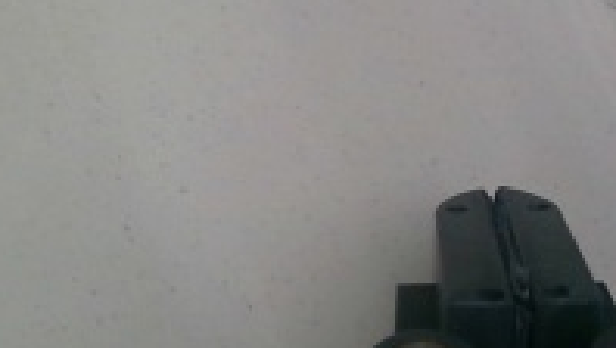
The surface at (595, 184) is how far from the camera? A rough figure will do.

12 centimeters.

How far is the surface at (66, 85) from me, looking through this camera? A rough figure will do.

13 centimeters.

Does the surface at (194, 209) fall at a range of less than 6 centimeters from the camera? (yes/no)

No.

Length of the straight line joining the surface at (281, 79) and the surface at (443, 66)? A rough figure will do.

3 centimeters.

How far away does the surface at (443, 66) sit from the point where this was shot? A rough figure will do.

13 centimeters.

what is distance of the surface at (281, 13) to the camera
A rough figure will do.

13 centimeters.

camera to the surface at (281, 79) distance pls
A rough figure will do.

13 centimeters.

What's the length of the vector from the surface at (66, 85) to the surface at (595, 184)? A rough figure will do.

10 centimeters.

